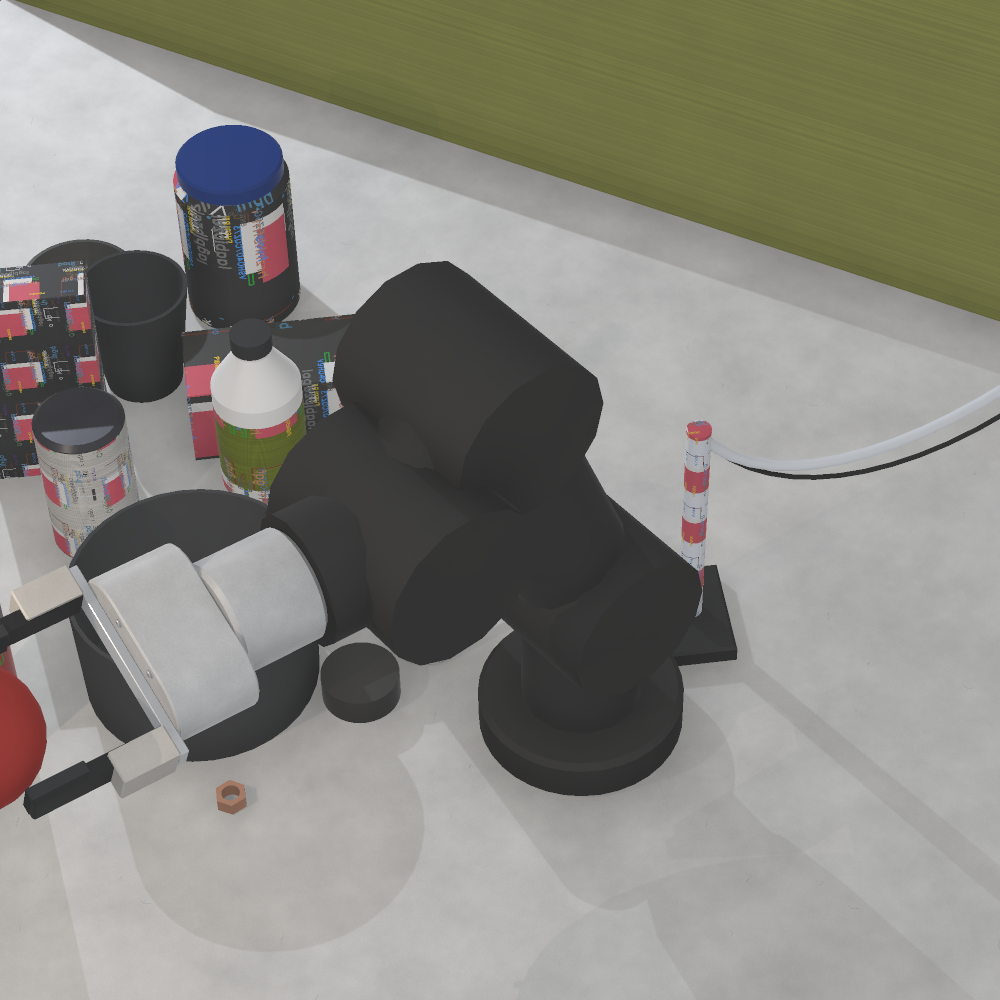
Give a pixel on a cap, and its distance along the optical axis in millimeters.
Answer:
(360, 682), 1889 millimeters

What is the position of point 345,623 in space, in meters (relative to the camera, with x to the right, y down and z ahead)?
(-0.086, 0.069, 1.525)

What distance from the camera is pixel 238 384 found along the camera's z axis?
1.941 metres

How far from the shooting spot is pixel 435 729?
6.191 ft

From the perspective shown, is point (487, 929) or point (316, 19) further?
point (316, 19)

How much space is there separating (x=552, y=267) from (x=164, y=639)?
31.63 inches

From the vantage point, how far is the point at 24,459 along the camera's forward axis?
2.044m

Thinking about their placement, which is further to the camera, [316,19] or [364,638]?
[316,19]

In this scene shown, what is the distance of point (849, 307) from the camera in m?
2.170

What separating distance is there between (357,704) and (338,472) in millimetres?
369

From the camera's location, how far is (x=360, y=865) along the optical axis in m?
1.810

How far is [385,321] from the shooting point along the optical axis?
155.5cm

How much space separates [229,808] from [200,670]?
37.4 centimetres

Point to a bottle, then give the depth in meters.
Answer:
(255, 410), 1.944 meters

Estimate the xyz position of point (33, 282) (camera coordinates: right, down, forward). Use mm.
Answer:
(-332, -155, 1943)

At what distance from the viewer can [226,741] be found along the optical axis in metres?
1.860

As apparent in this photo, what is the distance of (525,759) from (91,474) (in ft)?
1.227

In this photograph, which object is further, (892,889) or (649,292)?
(649,292)

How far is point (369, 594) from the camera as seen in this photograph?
4.995ft
